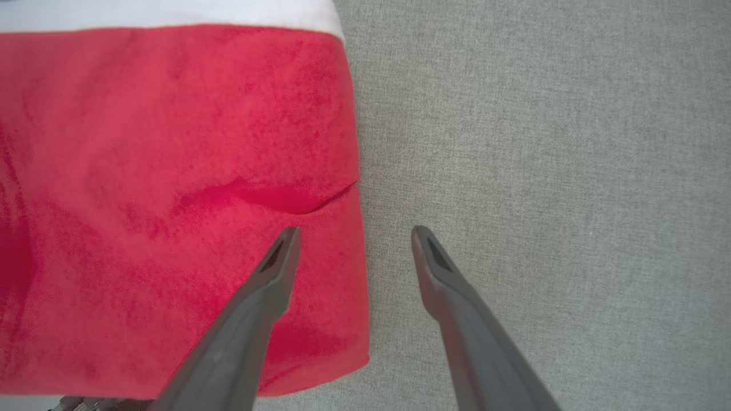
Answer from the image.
If I'm looking through this camera, how far away is the point at (401, 265)?
a: 8.6 cm
b: 13.7 cm
b
distance camera the point at (409, 60)
a: 14.2 cm
b: 7.6 cm
c: 26.5 cm
d: 49.3 cm
a
Estimate depth: the point at (494, 153).
a: 13.6 cm
b: 24.3 cm
a
Distance of the point at (100, 338) relative to the point at (494, 153)?
a: 19.7 cm
b: 42.0 cm
a
Give me the depth of the point at (367, 70).
a: 14.3 cm
b: 7.6 cm
a
